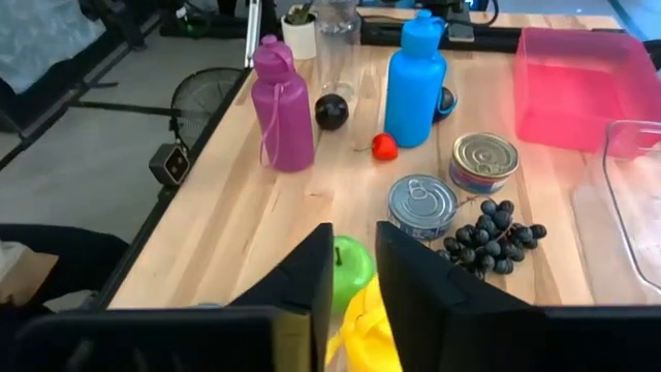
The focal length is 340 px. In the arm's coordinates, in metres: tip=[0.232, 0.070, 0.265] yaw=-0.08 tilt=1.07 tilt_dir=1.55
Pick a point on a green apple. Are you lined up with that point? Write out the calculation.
Green apple: pixel (354, 262)
Where the gripper would land if lowered straight down: (366, 343)
Gap right in the image ~ -0.006 m
Gap up in the image ~ 0.105 m
Image right, in the arm's axes = (cos(yaw), sin(yaw)) = (cos(-0.08), sin(-0.08)) = (0.997, -0.080)
Image up, in the arm's axes = (-sin(yaw), cos(yaw)) = (0.080, 0.997)
Move = gap right * image right + gap up * image up = -0.006 * (0.997, -0.080) + 0.105 * (0.080, 0.997) = (0.002, 0.105) m
Goal = tip + move = (0.232, 0.070) + (0.002, 0.105) = (0.234, 0.175) m
Length of the move = sqrt(0.002**2 + 0.105**2) = 0.105 m
Lined up (within 0.02 m)? 0.105 >= 0.02, so no
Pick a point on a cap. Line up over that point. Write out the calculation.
Cap: pixel (423, 29)
Where the gripper would land if lowered straight down: (366, 343)
Gap right in the image ~ 0.094 m
Gap up in the image ~ 0.349 m
Image right, in the arm's axes = (cos(yaw), sin(yaw)) = (cos(-0.08), sin(-0.08)) = (0.997, -0.080)
Image up, in the arm's axes = (-sin(yaw), cos(yaw)) = (0.080, 0.997)
Move = gap right * image right + gap up * image up = 0.094 * (0.997, -0.080) + 0.349 * (0.080, 0.997) = (0.122, 0.340) m
Goal = tip + move = (0.232, 0.070) + (0.122, 0.340) = (0.354, 0.410) m
Length of the move = sqrt(0.122**2 + 0.340**2) = 0.361 m
Lined up before moving (within 0.02 m)? 0.361 >= 0.02, so no
